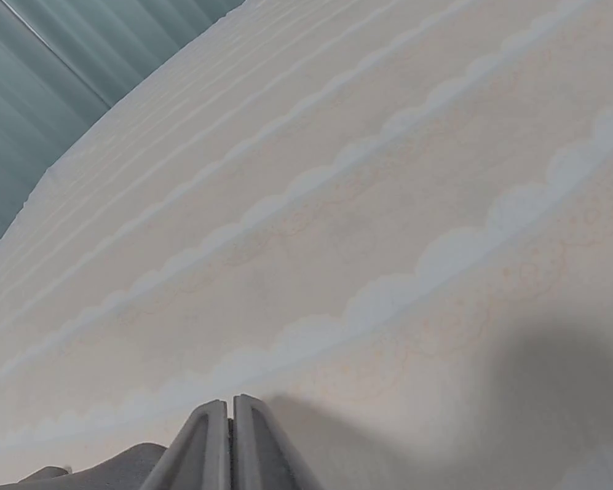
**Question:** how much behind point (x=268, y=257) is point (x=275, y=157)
Answer in a sentence.
**Answer:** That's about 5 centimeters.

**Question:** What's the camera-distance offset of point (x=160, y=27) beyond point (x=304, y=79)? Tell me briefly.
**Answer:** 82 centimeters.

**Question:** Where along the depth axis is point (x=365, y=335), counting from the camera? Answer in a sentence.
**Answer:** It's 10 centimeters away.

**Question:** Estimate depth: point (x=387, y=25). Answer in a sentence.
**Answer:** That's 23 centimeters.

**Question:** Point (x=222, y=316) — depth? Answer in a sentence.
**Answer:** It's 13 centimeters away.

